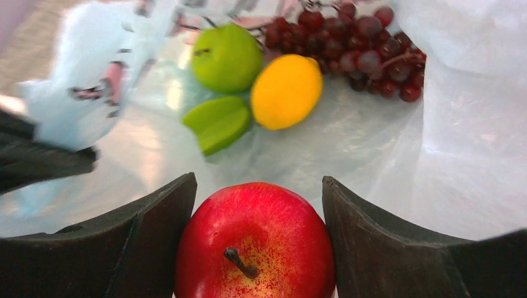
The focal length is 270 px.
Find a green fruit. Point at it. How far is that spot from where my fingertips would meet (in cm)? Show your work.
Where the fingertips would meet: pixel (258, 181), depth: about 14.9 cm
Green fruit: pixel (227, 58), depth: about 28.1 cm
Ahead = object depth - fingertip depth = 28.1 - 14.9 = 13.2 cm
Right of the fingertips: about -3.7 cm
Down from the fingertips: about -11.2 cm
Straight-line distance = sqrt(ahead^2 + right^2 + down^2) = sqrt(13.2^2 + (-3.7)^2 + (-11.2)^2) = 17.7 cm
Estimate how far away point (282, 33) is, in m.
0.326
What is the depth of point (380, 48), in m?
0.253
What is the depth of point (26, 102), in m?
0.126
